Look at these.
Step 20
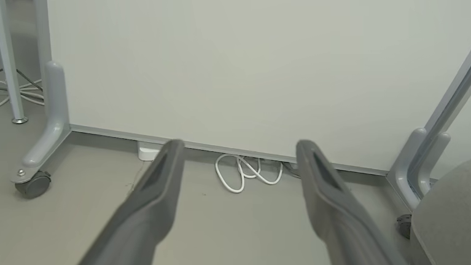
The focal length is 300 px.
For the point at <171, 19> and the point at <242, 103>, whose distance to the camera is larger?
The point at <242, 103> is farther.
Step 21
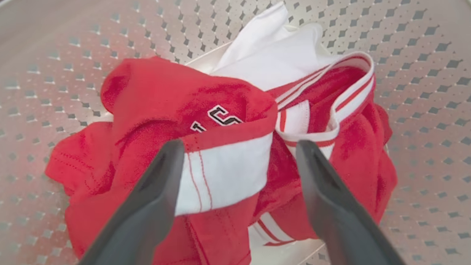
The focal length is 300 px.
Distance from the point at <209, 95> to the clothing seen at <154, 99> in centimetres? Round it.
roughly 3 centimeters
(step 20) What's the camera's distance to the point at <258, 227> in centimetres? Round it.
Estimated at 72 centimeters.
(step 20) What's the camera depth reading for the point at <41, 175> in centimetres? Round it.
Its depth is about 68 centimeters.
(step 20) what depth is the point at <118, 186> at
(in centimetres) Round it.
That's 75 centimeters.
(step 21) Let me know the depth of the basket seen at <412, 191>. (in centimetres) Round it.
21 centimeters, roughly.
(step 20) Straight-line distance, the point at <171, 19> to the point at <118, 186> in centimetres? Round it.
42 centimeters
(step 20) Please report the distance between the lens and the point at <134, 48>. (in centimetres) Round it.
Maybe 68 centimeters.
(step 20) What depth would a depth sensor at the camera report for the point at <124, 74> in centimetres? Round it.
72 centimeters from the camera.
